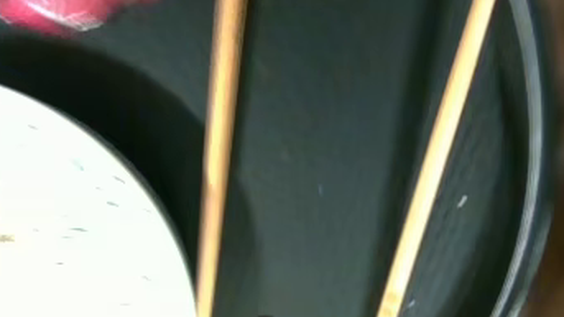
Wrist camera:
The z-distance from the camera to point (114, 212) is 227mm.
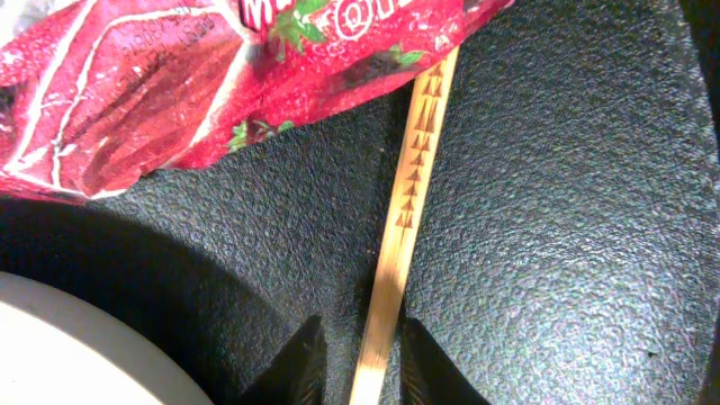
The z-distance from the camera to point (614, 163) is 88mm.
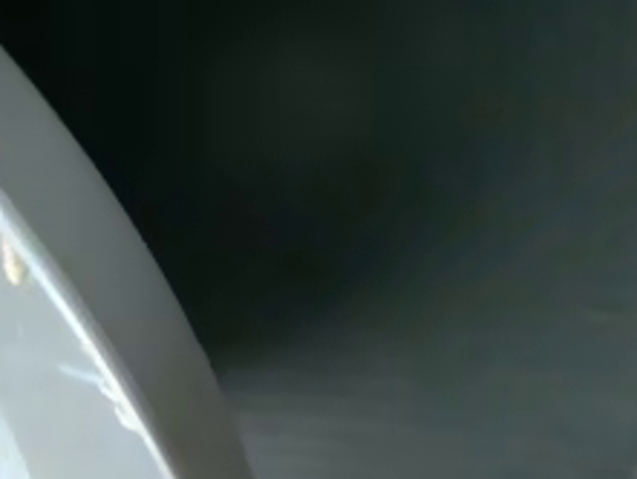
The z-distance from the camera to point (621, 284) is 168mm.
